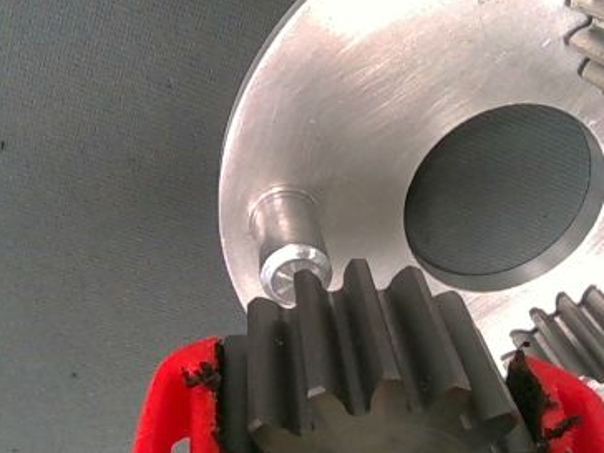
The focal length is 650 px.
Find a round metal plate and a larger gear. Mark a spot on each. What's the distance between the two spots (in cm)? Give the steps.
Round metal plate: at (438, 27), depth: about 13.6 cm
Larger gear: at (369, 394), depth: about 7.6 cm
Gap in the image plane: about 6.4 cm
Depth gap = 13.6 - 7.6 = 6.0 cm
Total distance = sqrt(gap in the image plane^2 + depth gap^2) = sqrt(6.4^2 + 6.0^2) = 8.8 cm
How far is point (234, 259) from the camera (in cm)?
15.8
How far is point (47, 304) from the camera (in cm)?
16.9
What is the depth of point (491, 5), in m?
0.136
